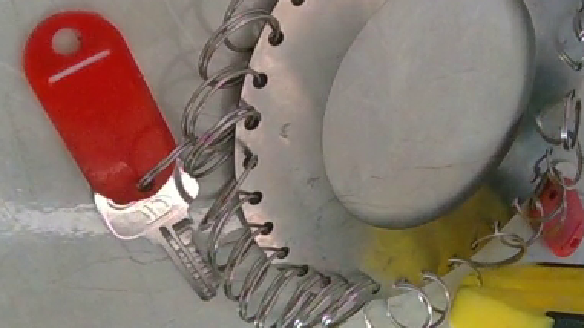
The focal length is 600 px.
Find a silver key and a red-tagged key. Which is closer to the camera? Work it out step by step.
Silver key: at (160, 216), depth ≈ 15.5 cm
Red-tagged key: at (85, 78), depth ≈ 13.1 cm
Depths: 13.1 < 15.5
Closer: red-tagged key
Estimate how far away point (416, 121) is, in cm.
19.1
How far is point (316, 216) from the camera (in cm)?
18.2
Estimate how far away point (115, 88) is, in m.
0.135
